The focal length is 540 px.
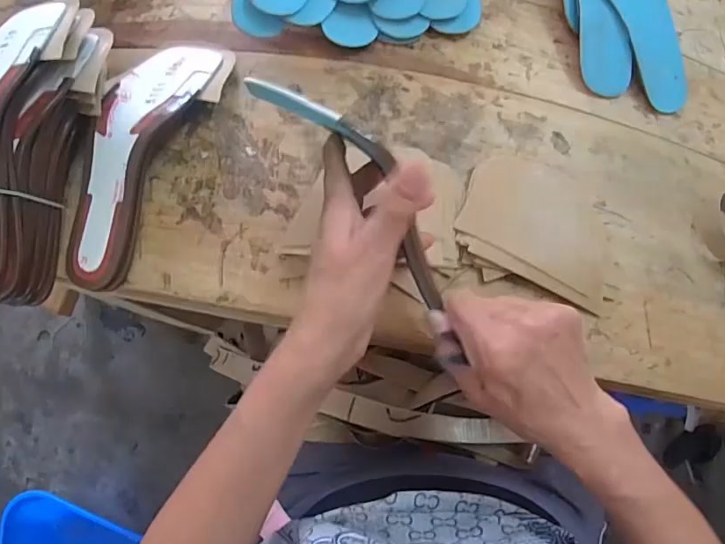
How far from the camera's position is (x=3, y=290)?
0.35m

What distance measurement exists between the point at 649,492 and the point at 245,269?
337 mm

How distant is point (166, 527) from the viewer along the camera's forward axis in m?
0.28

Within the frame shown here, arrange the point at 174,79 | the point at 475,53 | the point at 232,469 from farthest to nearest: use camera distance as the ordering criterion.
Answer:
1. the point at 475,53
2. the point at 174,79
3. the point at 232,469

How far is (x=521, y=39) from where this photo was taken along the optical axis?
47.4cm

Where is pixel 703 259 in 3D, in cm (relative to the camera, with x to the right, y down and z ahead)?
(31.7, -2.2, 43.4)

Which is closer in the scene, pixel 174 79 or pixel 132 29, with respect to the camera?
pixel 174 79

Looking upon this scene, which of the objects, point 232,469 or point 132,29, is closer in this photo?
point 232,469

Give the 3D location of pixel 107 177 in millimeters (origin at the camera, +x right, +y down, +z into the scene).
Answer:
(-208, -83, 407)

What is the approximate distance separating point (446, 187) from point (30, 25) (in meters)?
0.36

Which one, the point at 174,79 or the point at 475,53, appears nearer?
the point at 174,79

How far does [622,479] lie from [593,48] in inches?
14.87

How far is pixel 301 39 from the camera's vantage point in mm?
475

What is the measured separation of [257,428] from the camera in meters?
0.29

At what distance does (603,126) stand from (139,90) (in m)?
0.41

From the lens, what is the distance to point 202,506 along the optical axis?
11.20 inches

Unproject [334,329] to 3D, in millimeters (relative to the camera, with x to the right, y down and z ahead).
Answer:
(-15, 31, 293)

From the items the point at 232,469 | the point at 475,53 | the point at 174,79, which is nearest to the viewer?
the point at 232,469

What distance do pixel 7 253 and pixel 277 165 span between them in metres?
0.23

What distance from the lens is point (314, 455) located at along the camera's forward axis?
0.48 metres

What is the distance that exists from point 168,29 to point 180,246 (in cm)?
23.1

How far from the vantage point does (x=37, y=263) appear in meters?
0.40

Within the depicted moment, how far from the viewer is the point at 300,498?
442 millimetres
